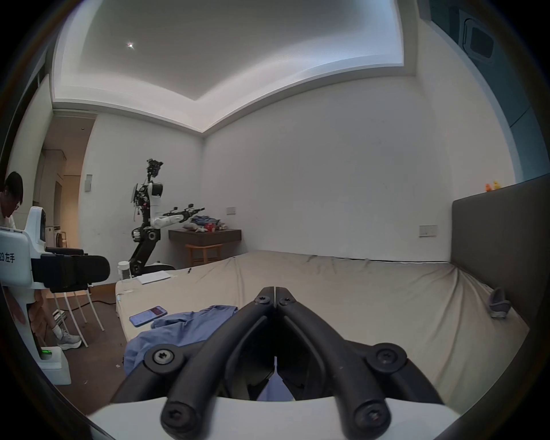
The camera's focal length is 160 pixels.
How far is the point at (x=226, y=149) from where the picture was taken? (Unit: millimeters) I'd say 2204 millimeters.
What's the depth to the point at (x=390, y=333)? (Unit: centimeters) That's 35.5 centimeters.
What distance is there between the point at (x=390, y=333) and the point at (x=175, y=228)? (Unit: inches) About 102.9 inches, straight-line.
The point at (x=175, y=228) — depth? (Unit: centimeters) It's 216.1 centimeters away.
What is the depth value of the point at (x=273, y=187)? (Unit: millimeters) It's roughly 1783 millimeters from the lens.
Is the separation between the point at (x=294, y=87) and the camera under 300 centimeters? yes
